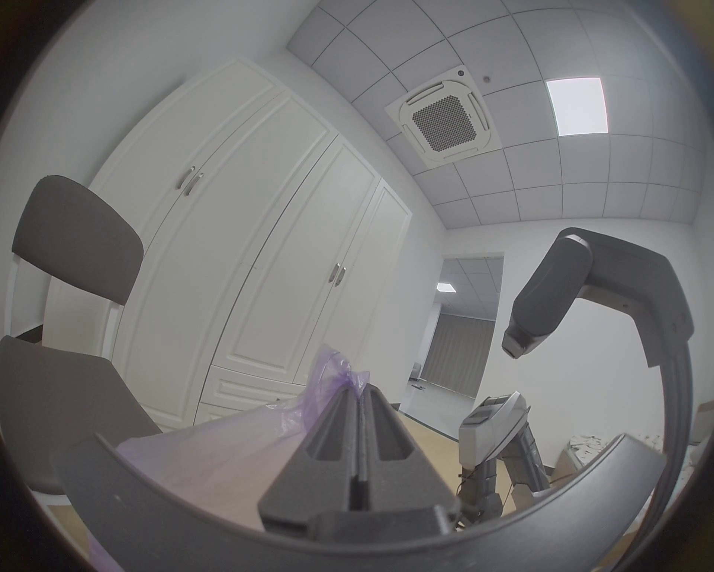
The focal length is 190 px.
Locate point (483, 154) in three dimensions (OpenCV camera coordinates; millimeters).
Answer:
(1338, -1396, 1550)

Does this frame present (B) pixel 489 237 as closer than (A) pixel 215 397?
No

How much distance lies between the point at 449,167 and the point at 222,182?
2.324m

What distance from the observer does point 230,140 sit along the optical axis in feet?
1.978

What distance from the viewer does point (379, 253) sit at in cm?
120.3

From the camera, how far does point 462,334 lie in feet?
20.215

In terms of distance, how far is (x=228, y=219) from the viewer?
658 millimetres

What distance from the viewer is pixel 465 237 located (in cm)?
272.6

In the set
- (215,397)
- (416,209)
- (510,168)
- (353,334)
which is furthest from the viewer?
(416,209)

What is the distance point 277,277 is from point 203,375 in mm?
527

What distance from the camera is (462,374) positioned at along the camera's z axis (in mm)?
5611

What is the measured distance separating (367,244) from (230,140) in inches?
34.76

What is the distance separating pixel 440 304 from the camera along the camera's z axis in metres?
6.632

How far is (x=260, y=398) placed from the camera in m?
0.760

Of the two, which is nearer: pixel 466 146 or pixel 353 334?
pixel 353 334

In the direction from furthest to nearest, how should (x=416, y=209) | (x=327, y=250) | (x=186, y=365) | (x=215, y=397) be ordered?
(x=416, y=209), (x=327, y=250), (x=215, y=397), (x=186, y=365)

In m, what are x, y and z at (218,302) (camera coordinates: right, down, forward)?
(-0.543, 0.062, 0.654)

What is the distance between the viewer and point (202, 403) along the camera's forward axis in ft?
1.958

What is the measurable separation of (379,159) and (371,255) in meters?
1.464

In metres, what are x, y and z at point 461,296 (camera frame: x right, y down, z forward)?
(3.152, 0.306, 5.362)

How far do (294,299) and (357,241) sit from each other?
0.485m

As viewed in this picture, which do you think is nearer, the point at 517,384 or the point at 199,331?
the point at 199,331

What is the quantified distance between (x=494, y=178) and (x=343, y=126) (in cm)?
176.3
